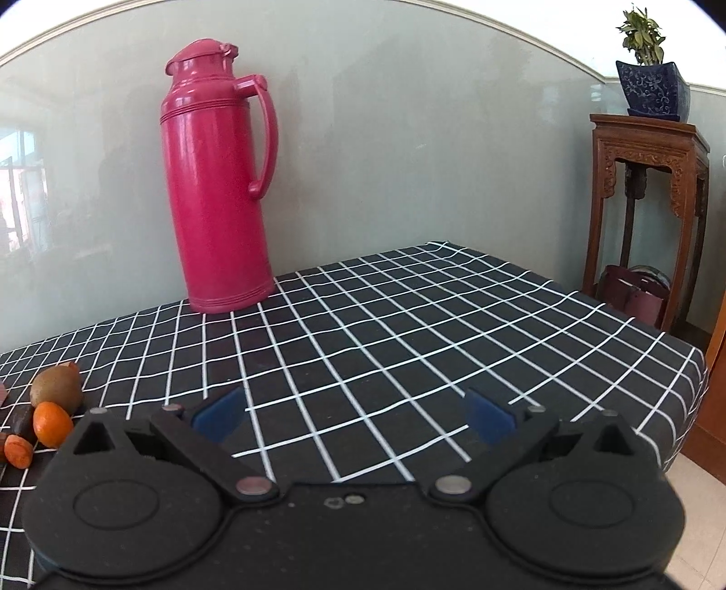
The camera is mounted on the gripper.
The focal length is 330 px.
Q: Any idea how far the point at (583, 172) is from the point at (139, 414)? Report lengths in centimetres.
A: 121.0
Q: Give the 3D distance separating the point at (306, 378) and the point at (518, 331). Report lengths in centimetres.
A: 22.0
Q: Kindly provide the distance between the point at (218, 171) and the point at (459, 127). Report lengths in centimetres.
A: 50.5
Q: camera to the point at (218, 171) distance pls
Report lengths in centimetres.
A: 37.6
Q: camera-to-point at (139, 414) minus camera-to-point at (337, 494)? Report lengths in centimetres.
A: 18.9
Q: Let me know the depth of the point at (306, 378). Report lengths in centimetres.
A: 28.9
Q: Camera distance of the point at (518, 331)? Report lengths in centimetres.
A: 32.5
